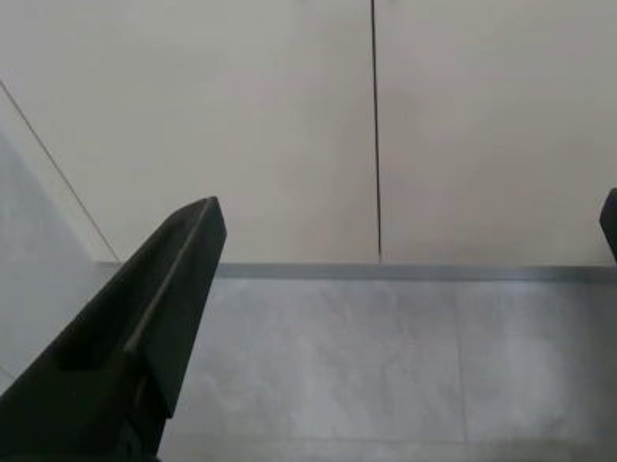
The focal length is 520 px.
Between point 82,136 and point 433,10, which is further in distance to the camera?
point 82,136

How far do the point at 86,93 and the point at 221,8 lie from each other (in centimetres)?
18.3

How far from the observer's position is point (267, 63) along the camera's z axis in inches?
19.94

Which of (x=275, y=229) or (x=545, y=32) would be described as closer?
(x=545, y=32)

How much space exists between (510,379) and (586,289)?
0.21 m

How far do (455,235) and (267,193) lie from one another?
25.5 centimetres

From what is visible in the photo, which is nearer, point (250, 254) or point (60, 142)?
point (60, 142)

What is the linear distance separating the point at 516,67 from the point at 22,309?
614mm

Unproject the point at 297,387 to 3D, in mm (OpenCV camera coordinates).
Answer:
(-14, 217, 723)

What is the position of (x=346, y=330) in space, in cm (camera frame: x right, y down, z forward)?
(5.8, 14.9, 77.6)

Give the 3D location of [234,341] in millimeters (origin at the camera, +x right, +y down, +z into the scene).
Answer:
(-107, 162, 779)

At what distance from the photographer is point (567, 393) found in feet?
2.21

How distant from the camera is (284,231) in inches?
27.42

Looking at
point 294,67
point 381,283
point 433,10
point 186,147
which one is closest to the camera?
point 433,10

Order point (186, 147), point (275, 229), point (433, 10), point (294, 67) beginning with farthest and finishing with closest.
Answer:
point (275, 229) → point (186, 147) → point (294, 67) → point (433, 10)

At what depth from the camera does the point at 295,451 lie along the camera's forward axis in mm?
667

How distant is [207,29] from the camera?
19.14 inches

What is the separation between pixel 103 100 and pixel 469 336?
57.1cm

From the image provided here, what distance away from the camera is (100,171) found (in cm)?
63.9

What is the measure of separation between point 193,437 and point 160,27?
0.50 metres

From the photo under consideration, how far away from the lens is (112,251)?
760mm

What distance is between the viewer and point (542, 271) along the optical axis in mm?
791

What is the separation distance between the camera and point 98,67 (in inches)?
20.92
